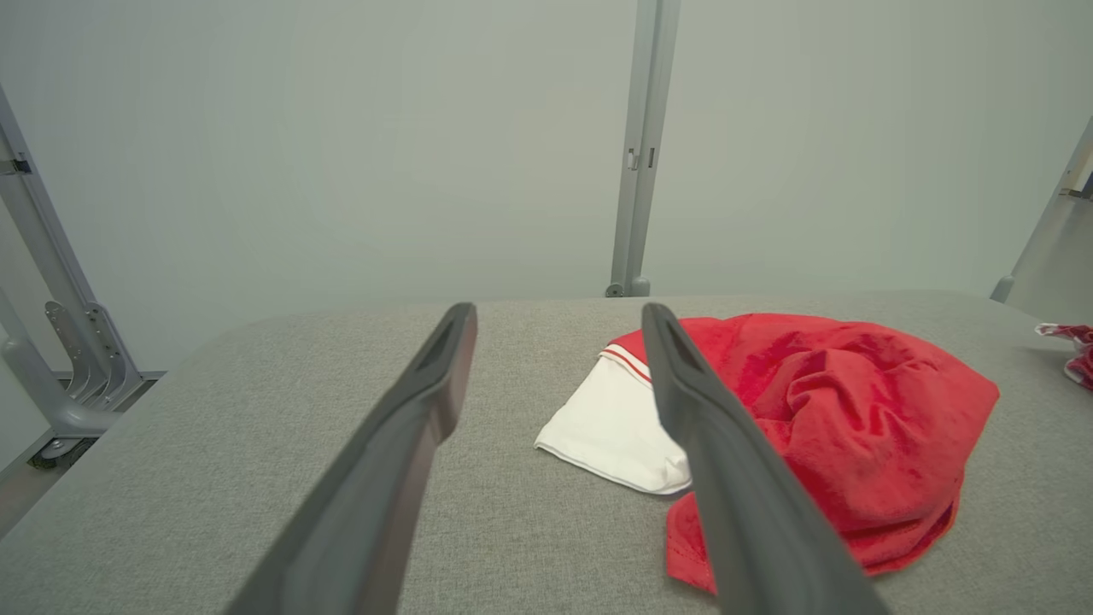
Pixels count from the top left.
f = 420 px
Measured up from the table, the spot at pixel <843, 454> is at 0.05 m.
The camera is 0.24 m above the table.
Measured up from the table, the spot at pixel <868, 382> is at 0.05 m.
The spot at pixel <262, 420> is 0.00 m above the table.
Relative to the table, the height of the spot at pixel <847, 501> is 0.03 m.
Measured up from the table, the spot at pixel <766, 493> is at 0.19 m.
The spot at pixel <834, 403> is 0.06 m above the table.
